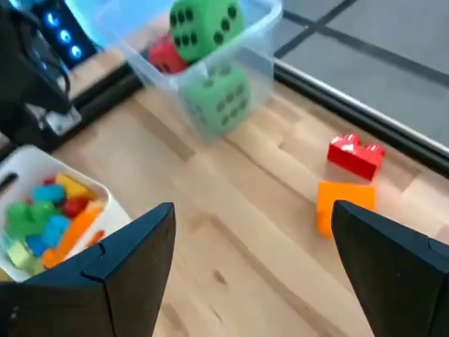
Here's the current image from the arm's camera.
Q: If I'm the end effector, what's the offset to the orange block seen at (67, 244) from my fingertips (centimeters)? Use signs: + is right and up and forward.
A: -19.5, -14.6, +19.1
Q: From the tips of the fingers, how far forward along the approach axis is the red block seen at (358, 158) (centimeters)?
A: 25.6
Q: how far sideways is the red block seen at (358, 158) from the tool tip
Measure in centimeters. Count right as positive.
A: +14.5
